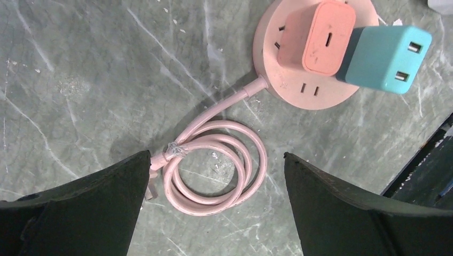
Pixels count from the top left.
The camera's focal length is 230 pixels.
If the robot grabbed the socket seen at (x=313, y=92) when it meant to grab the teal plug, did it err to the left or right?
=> Left
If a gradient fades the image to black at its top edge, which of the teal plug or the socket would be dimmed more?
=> The teal plug
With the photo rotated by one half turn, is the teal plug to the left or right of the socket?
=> Left
